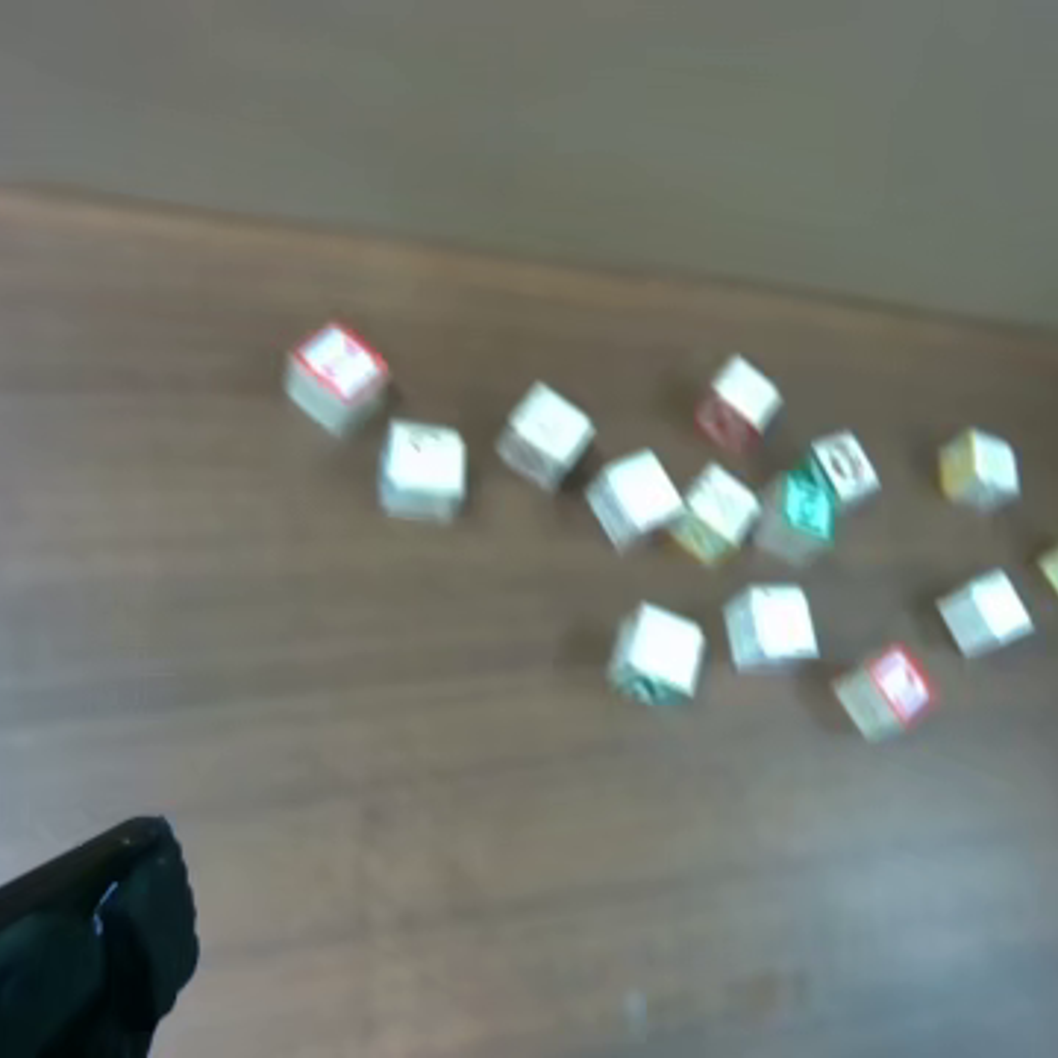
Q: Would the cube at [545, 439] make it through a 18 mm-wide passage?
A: no
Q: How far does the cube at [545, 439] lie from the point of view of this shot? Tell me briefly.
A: It's about 451 mm away.
